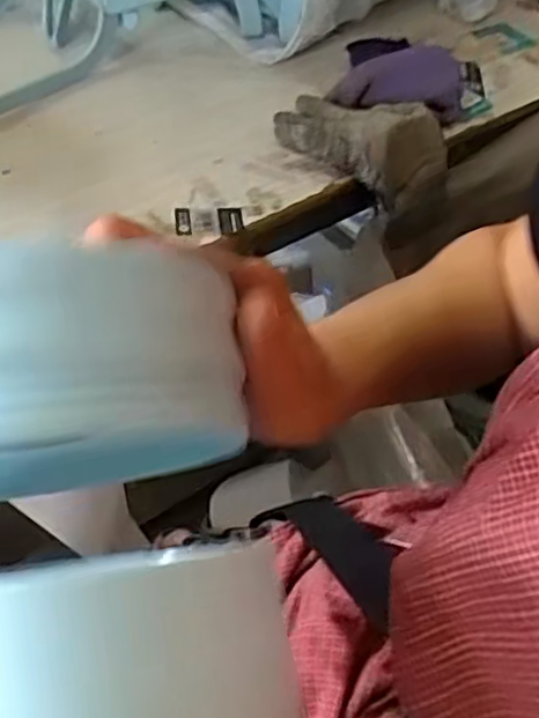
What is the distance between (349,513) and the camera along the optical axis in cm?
48.1

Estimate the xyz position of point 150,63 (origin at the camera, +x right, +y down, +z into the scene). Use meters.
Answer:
(-0.119, -0.298, 0.682)

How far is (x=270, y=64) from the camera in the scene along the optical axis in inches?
27.98

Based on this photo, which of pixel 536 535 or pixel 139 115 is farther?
pixel 139 115

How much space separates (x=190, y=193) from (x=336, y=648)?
1.149 ft

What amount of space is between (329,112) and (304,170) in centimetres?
7.5

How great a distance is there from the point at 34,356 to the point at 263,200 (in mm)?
440

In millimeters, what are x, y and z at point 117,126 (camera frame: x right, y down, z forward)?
(-139, -213, 621)

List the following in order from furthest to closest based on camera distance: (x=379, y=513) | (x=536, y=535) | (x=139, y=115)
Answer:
(x=139, y=115) > (x=379, y=513) > (x=536, y=535)

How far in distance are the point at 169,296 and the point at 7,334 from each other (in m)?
0.05

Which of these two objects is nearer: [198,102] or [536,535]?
[536,535]

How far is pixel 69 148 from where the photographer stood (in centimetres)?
59.8

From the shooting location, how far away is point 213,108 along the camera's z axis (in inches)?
25.93

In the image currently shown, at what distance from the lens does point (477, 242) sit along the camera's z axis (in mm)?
453

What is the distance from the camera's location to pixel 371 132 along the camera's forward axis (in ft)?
2.02

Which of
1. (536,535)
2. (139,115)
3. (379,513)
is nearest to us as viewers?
(536,535)

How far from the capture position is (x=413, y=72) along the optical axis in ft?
2.27

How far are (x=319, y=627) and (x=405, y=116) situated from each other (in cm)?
42.8

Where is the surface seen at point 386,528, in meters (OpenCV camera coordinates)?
(0.065, 0.098, 0.463)

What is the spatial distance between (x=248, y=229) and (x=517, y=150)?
0.33 m

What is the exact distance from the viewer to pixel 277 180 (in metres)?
0.61

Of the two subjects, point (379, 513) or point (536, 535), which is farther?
point (379, 513)

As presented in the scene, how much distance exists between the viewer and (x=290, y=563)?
0.46 meters
